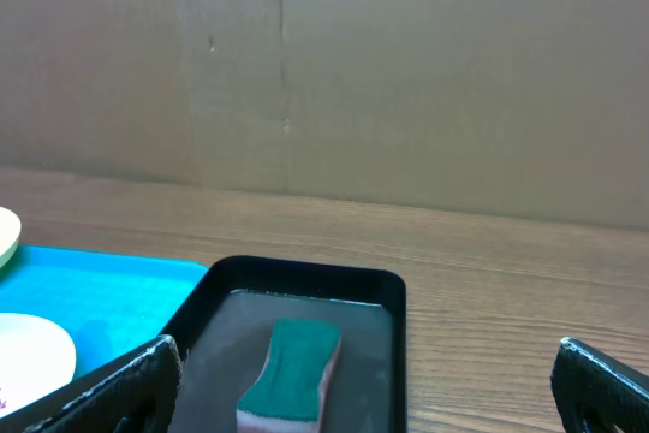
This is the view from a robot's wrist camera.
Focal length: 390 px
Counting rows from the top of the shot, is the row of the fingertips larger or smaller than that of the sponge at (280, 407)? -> smaller
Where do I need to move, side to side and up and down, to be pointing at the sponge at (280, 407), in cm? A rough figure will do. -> left by 5 centimeters; down by 15 centimeters
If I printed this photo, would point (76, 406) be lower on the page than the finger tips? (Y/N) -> Y
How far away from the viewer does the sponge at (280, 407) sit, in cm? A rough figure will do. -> 25 centimeters
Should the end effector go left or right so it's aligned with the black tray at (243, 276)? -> left
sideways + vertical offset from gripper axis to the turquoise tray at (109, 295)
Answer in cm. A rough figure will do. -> left by 25 centimeters; down by 16 centimeters
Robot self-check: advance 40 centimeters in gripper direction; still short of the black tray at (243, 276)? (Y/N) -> N
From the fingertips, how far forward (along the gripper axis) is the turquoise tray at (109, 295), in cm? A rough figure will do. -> 24 centimeters
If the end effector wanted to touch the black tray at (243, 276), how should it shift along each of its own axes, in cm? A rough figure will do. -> left by 12 centimeters; down by 15 centimeters; forward by 26 centimeters
